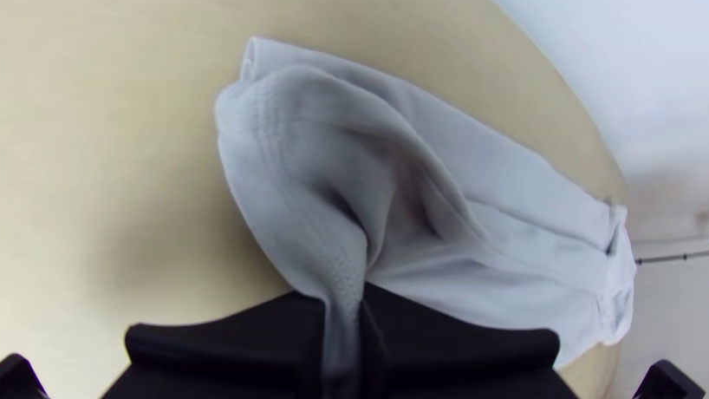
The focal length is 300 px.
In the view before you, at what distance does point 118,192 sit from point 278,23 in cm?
10.4

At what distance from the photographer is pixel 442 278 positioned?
0.486ft

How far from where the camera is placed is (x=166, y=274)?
3.54 inches

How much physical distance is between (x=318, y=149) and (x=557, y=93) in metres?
0.358

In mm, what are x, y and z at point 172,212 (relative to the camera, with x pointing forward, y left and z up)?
(94, 65, -4)

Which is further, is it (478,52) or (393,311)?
(478,52)

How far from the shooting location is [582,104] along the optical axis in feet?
1.262

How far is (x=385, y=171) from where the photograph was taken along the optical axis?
13.3 cm

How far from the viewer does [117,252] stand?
0.266 feet

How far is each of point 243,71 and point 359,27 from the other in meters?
0.074

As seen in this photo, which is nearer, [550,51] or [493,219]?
[493,219]

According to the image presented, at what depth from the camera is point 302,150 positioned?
11.1 cm

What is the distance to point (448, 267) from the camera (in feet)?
0.494

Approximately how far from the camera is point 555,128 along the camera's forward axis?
0.273 m

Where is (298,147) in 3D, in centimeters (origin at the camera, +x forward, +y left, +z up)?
(11.1, 2.1, 2.0)

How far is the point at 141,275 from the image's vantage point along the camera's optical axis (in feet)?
0.279

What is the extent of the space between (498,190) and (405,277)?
95 millimetres

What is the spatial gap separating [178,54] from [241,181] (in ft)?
0.211

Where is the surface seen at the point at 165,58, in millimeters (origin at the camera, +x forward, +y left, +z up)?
(96, 78, 60)

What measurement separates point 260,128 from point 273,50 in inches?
1.69

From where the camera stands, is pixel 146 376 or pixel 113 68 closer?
pixel 146 376

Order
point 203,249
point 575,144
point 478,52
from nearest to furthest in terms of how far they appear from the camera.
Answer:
point 203,249 < point 478,52 < point 575,144

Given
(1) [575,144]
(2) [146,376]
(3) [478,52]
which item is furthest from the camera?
(1) [575,144]
